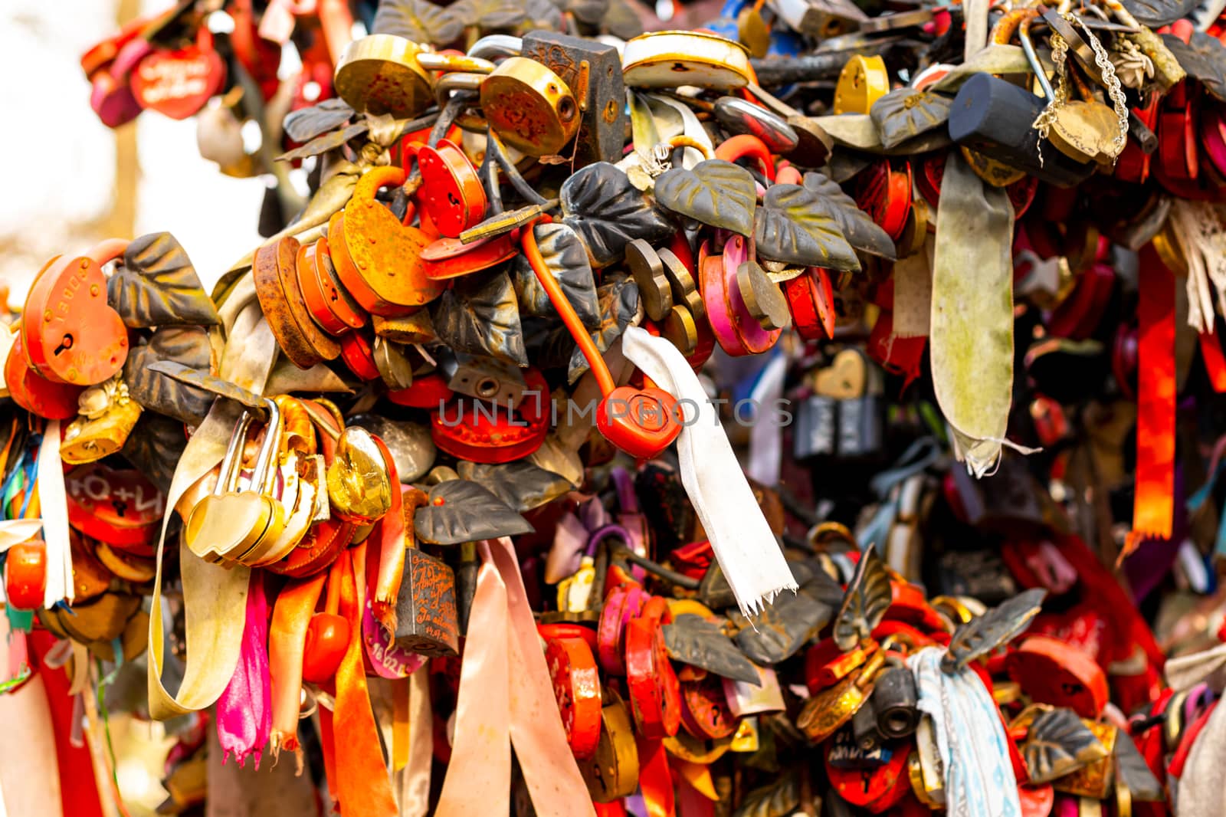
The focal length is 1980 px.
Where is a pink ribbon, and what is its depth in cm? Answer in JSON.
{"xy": [508, 707], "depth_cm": 112.5}
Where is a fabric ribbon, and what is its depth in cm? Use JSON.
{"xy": [200, 575], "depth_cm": 107.8}
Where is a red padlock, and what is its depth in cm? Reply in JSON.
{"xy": [618, 404], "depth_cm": 101.0}
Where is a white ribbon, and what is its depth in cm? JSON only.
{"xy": [715, 479], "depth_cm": 105.2}
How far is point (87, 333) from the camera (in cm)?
108.1
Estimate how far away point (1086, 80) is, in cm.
114.1
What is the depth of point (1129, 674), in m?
1.605
